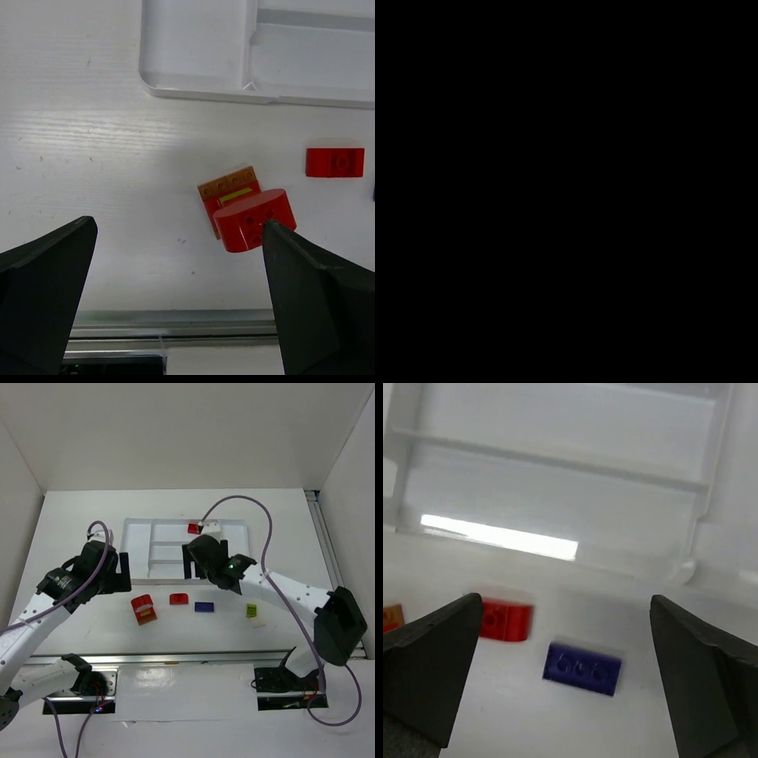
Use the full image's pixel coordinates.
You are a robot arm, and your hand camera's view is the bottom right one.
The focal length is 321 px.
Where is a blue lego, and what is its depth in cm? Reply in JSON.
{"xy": [583, 668], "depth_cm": 27.5}
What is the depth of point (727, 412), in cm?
26.5
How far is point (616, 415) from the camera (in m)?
0.27
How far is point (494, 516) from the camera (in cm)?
28.2
